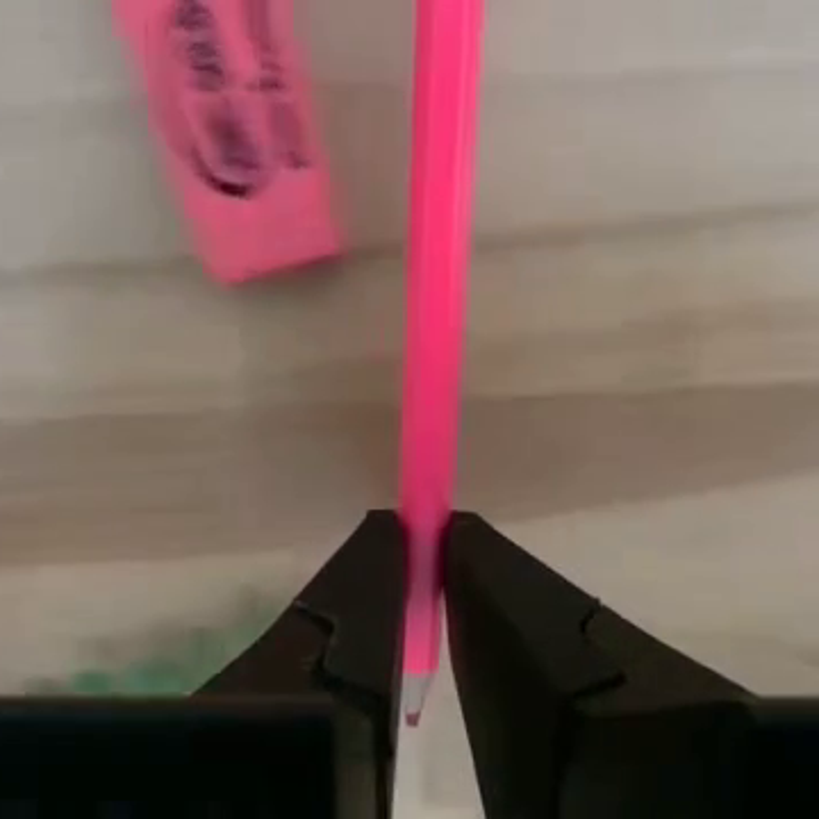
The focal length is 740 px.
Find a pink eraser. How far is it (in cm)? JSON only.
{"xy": [221, 67], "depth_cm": 9.5}
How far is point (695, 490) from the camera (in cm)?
12.6
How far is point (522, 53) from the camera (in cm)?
10.0
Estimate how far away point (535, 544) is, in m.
0.13
